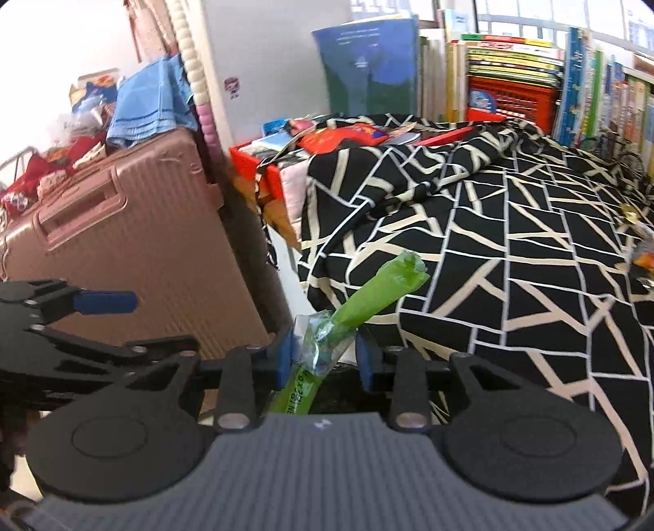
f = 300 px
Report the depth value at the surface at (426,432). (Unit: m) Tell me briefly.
The camera is 0.053 m from the surface at (426,432).
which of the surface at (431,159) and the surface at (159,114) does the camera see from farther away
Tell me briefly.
My answer is the surface at (159,114).
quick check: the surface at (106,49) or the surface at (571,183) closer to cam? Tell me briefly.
The surface at (571,183) is closer.
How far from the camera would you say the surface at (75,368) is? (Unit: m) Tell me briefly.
0.096 m, roughly.
